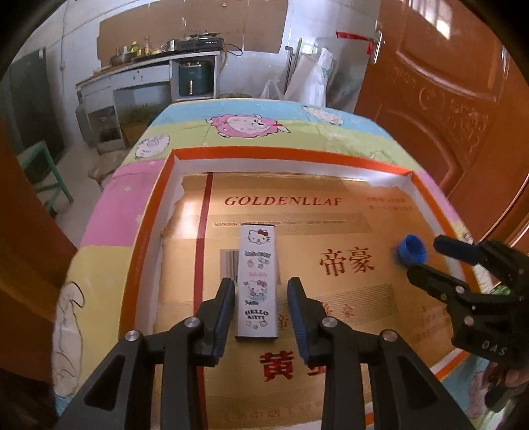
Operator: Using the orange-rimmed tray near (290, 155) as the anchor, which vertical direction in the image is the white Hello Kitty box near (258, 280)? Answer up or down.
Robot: down
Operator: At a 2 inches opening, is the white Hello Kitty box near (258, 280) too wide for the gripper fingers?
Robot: Nope
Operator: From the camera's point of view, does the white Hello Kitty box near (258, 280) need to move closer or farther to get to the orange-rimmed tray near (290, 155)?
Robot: farther
